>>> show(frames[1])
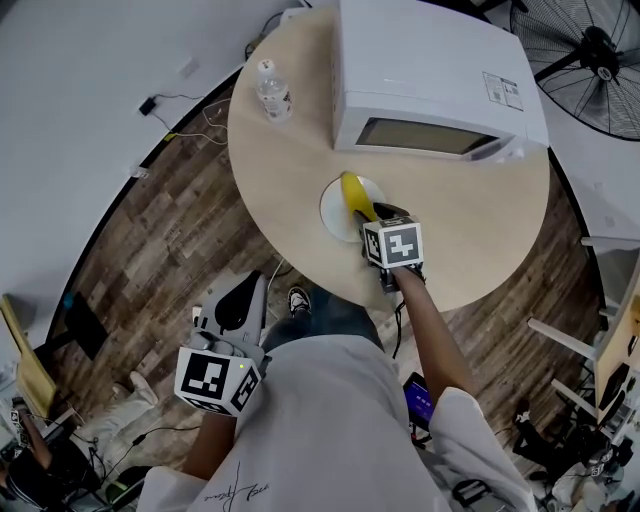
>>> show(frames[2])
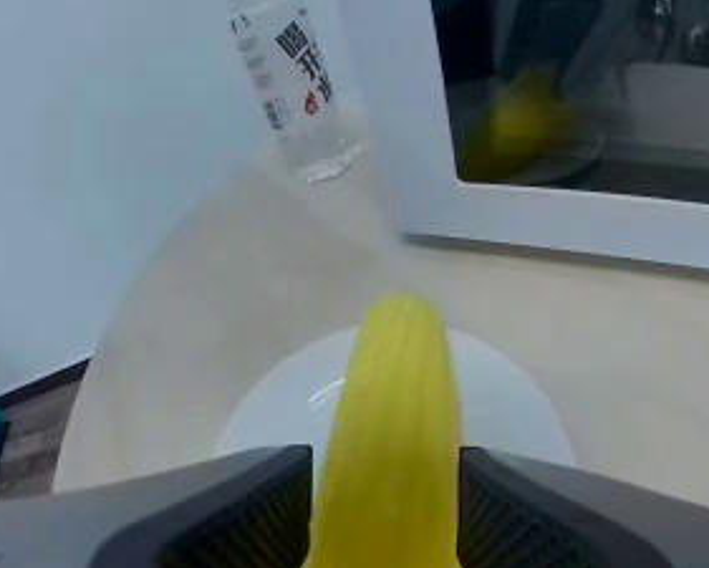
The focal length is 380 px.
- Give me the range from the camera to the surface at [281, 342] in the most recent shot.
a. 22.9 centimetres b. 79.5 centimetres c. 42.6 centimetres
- a. 22.9 centimetres
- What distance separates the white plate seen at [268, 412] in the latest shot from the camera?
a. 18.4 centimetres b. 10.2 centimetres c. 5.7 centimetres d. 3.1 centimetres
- a. 18.4 centimetres
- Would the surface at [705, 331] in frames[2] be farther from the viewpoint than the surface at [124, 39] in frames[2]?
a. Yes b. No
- b. No
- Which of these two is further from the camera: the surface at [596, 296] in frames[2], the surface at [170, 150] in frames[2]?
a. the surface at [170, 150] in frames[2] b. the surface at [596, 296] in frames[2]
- a. the surface at [170, 150] in frames[2]
